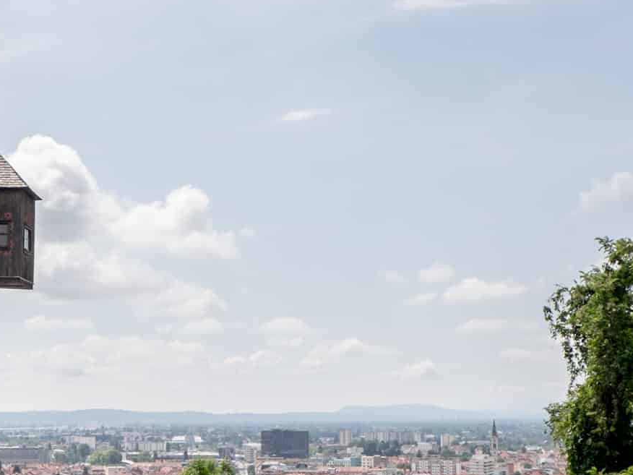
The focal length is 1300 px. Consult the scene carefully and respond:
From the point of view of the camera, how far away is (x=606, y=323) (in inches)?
1287

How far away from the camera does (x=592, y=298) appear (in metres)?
33.0

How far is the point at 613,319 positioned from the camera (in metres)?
32.7

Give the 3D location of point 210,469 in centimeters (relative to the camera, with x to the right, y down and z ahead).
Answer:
(-464, 1018, 5680)

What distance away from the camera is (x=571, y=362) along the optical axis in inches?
1390

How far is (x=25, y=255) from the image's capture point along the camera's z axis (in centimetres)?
3410

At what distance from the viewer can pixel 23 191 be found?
113 ft

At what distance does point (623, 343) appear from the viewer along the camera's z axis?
3251 centimetres

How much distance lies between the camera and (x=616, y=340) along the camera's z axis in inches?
1282

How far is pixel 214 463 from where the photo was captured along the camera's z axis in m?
61.1
